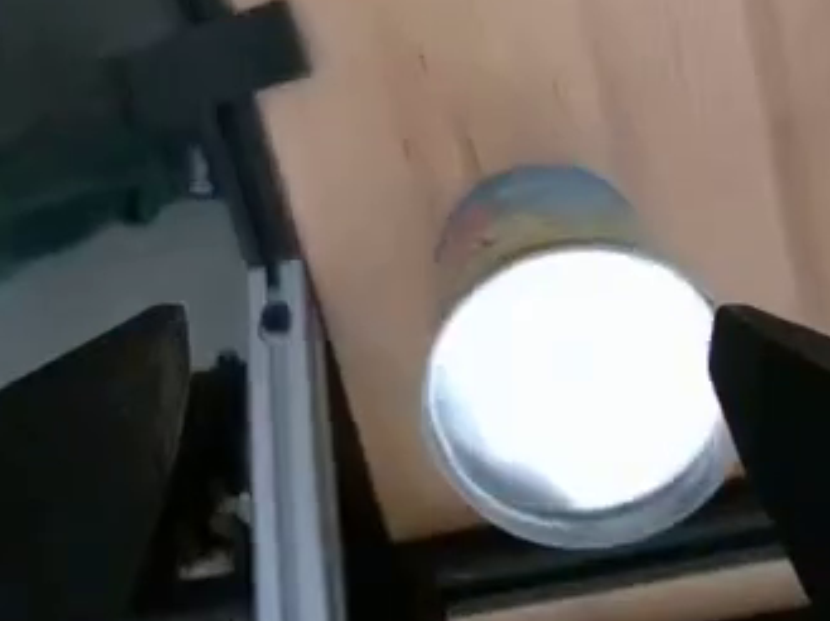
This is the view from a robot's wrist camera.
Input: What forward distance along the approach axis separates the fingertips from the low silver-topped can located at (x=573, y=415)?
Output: Approx. 4.1 cm.
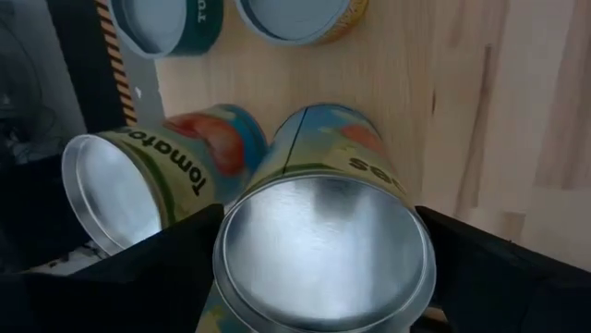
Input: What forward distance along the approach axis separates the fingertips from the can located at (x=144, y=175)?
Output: Approx. 1.9 cm.
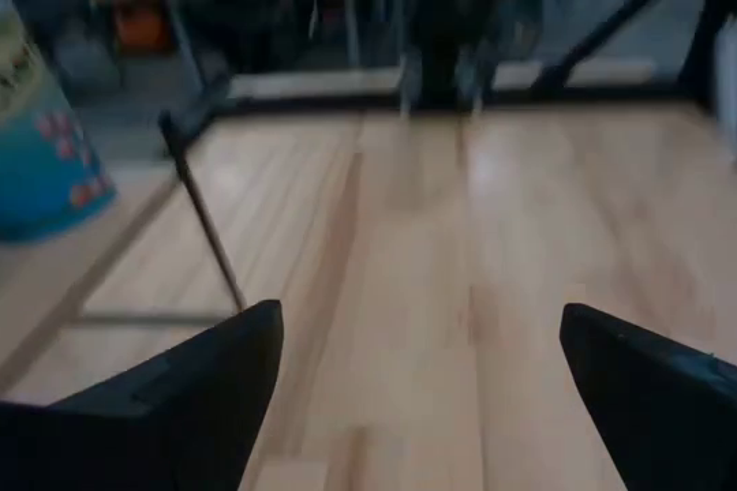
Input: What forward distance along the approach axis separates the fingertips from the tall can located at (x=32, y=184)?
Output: Approx. 10.4 cm.
